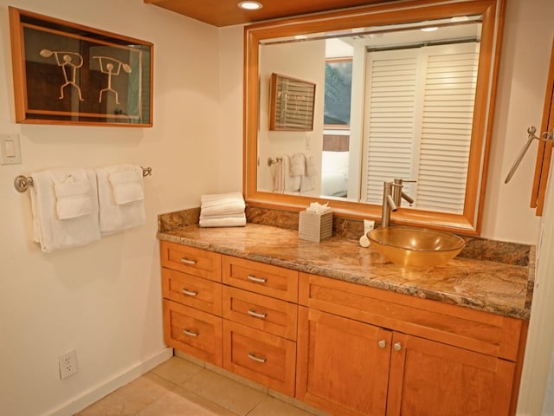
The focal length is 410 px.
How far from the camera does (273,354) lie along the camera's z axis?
209 centimetres

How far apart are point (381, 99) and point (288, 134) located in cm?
61

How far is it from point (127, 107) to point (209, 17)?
0.78 m

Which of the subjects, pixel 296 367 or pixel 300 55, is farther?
pixel 300 55

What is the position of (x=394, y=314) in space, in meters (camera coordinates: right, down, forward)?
(0.49, 0.44, 1.70)

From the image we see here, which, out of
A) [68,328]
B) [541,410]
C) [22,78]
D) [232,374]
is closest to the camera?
[541,410]

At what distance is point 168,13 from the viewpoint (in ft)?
7.43

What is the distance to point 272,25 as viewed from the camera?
243 cm

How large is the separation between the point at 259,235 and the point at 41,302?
1134 millimetres

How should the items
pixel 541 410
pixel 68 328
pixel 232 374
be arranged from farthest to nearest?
pixel 232 374 → pixel 68 328 → pixel 541 410

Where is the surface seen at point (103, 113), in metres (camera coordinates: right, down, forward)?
(-0.83, -0.45, 1.96)

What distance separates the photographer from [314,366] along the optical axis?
1.96 m

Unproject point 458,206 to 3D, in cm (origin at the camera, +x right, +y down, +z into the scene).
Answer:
(89, -1, 202)

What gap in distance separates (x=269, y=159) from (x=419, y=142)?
3.04 feet

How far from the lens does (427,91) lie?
2.02 meters

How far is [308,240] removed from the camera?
2271mm

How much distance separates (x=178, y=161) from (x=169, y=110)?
30cm

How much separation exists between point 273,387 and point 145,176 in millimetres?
1312

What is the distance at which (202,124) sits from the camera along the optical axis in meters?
2.59

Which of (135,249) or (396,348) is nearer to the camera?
(396,348)

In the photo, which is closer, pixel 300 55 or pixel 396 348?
pixel 396 348

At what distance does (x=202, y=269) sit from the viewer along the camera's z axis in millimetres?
2264

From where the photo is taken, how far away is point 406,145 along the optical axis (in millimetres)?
2109
